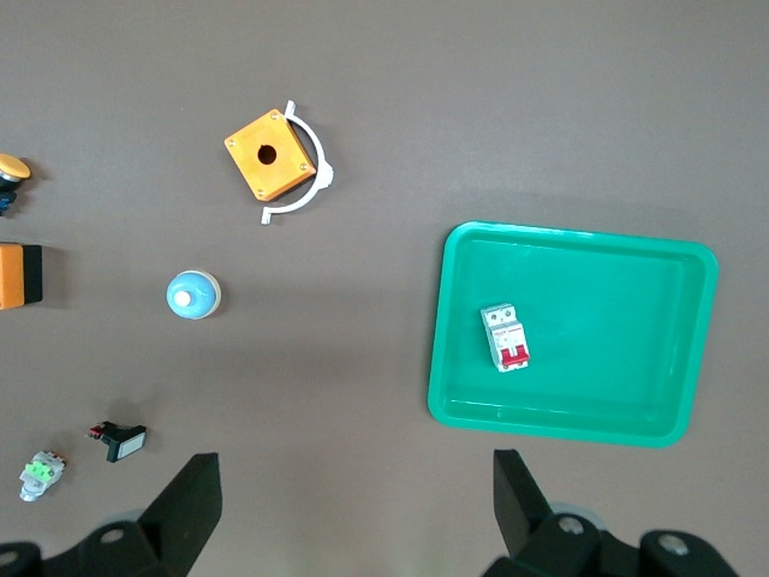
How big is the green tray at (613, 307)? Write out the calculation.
True span ≈ 32.5 cm
Opposite edges: (436, 321), (703, 348)
Apparent span = √((703 - 436)² + (348 - 321)²) = 268 px
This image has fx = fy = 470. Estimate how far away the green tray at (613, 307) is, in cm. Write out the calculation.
Distance from the camera = focal length × true span / apparent span = 470 × 32.5 / 268 = 57.0 cm
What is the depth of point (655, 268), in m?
0.58
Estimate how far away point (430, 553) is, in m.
0.65
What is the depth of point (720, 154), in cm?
55.5
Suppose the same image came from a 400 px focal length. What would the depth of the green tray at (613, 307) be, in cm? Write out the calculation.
Distance from the camera = focal length × true span / apparent span = 400 × 32.5 / 268 = 48.5 cm
